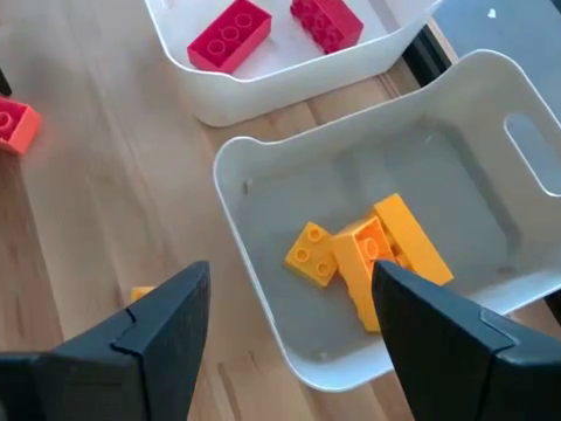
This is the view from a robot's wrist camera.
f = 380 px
With respect to the gripper's fingertips, which is closer: the orange block located at x=360, y=244 or the red block located at x=237, y=30? the orange block
Which horizontal side of the yellow-orange block located at x=417, y=256 does the robot's hand occupy in the photo? left
Direction in the image for moving the yellow-orange block located at x=417, y=256 to the red block located at x=237, y=30? Answer up or down. up
Assess: does a 6 centimeters forward motion of the gripper take the fingertips past the yellow-orange block located at x=417, y=256? Return a boolean. false
